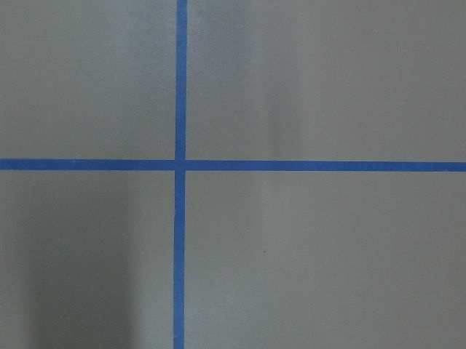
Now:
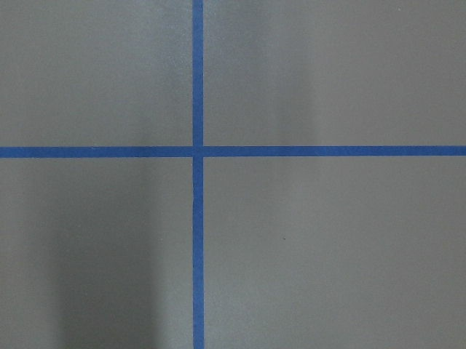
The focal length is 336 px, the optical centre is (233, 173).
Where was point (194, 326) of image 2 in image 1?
[174, 339]
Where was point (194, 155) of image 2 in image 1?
[176, 168]
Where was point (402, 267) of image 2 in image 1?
[378, 279]
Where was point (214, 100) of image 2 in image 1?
[197, 115]
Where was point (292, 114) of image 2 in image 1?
[273, 129]
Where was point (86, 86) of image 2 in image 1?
[68, 99]
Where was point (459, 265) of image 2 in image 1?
[432, 277]
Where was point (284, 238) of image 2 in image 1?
[264, 252]
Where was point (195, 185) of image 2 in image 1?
[177, 198]
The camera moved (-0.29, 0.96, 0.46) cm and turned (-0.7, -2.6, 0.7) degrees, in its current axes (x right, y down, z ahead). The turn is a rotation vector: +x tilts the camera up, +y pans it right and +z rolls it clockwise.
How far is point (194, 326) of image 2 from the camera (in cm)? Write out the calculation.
Same point in image 1: (174, 339)
Lens distortion: small
Without the rotation = (174, 339) rotated by (0.7, 2.6, -0.7) degrees = (192, 333)
Parallax in y = 333 − 326 = 7 px, too small to triangulate
Depth ≈ 31.4 cm
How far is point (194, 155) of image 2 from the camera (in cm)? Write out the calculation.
Same point in image 1: (176, 168)
Lens distortion: small
Without the rotation = (176, 168) rotated by (0.7, 2.6, -0.7) degrees = (191, 165)
Parallax in y = 165 − 155 = 10 px
Pixels from centre = 165 − 173 = -8 px
Depth = (focal length × move down − pixels from centre × move ahead) ÷ parallax = (336 × 0.96 − (-8) × 0.46) ÷ 10 = (322.56 − (-3.68)) ÷ 10 = 326.24 ÷ 10 = 32.6 cm
